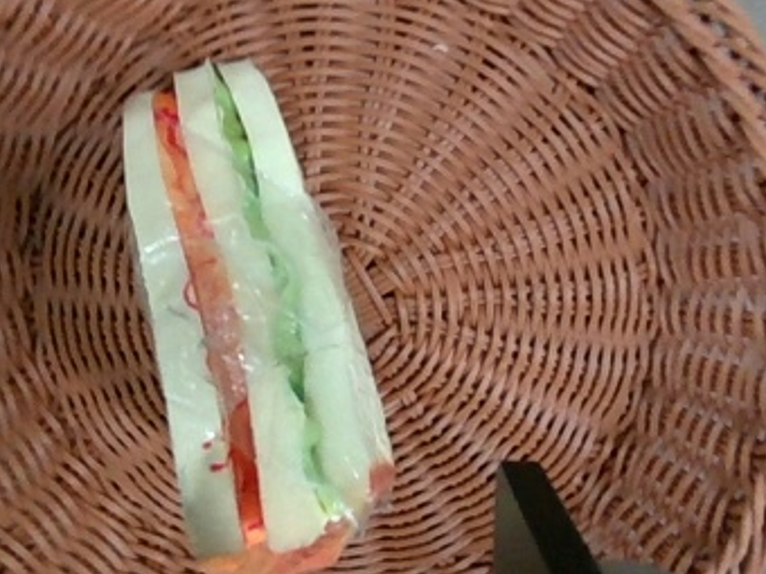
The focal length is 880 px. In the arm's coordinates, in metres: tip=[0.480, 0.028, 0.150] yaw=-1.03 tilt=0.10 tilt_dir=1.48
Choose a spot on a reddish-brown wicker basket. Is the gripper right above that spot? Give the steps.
Reddish-brown wicker basket: pixel (598, 230)
Where the gripper would land: (268, 408)
Error right in the picture: about 0.098 m
Error up in the picture: about 0.027 m
Picture right, in the arm's axes = (cos(yaw), sin(yaw)) = (cos(-1.03), sin(-1.03)) = (0.515, -0.857)
Picture up, in the arm's axes = (-sin(yaw), cos(yaw)) = (0.857, 0.515)
Move = error right * picture right + error up * picture up = 0.098 * (0.515, -0.857) + 0.027 * (0.857, 0.515) = (0.074, -0.070) m
Target = tip + move = (0.480, 0.028) + (0.074, -0.070) = (0.554, -0.042) m
Length of the move = sqrt(0.074^2 + (-0.070)^2) = 0.102 m
Lined up (within 0.02 m)? 0.102 >= 0.02, so no
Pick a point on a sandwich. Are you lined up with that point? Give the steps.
Sandwich: pixel (248, 345)
Where the gripper would land: (268, 408)
Error right in the picture: about -0.006 m
Error up in the picture: about 0.012 m
Picture right, in the arm's axes = (cos(yaw), sin(yaw)) = (cos(-1.03), sin(-1.03)) = (0.515, -0.857)
Picture up, in the arm's axes = (-sin(yaw), cos(yaw)) = (0.857, 0.515)
Move = error right * picture right + error up * picture up = -0.006 * (0.515, -0.857) + 0.012 * (0.857, 0.515) = (0.007, 0.011) m
Target = tip + move = (0.480, 0.028) + (0.007, 0.011) = (0.487, 0.039) m
Length of the move = sqrt(0.007^2 + 0.011^2) = 0.013 m
Lined up (within 0.02 m)? 0.013 < 0.02, so yes
